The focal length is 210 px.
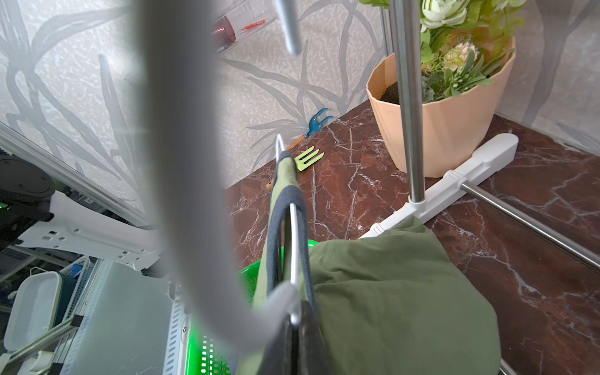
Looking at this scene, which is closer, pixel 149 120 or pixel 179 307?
pixel 149 120

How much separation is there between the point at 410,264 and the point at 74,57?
0.806 m

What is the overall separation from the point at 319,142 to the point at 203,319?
626 mm

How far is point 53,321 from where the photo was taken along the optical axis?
78.8 cm

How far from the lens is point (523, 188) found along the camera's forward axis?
34.2cm

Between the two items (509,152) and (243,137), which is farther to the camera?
(243,137)

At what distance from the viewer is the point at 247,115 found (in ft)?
2.234

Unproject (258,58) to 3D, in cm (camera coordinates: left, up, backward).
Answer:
(9.7, 34.5, -59.6)

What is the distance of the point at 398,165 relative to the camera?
1.484 feet

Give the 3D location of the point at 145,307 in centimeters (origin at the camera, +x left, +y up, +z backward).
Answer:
(40.0, -29.8, -56.9)

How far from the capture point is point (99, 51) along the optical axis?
1.640ft

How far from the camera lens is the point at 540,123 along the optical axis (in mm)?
397

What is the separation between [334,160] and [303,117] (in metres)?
0.232

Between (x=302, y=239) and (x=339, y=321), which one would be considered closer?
(x=302, y=239)

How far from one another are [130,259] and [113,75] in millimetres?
441

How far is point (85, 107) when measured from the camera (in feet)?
1.820

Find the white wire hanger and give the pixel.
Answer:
(293, 247)

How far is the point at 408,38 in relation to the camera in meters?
0.191
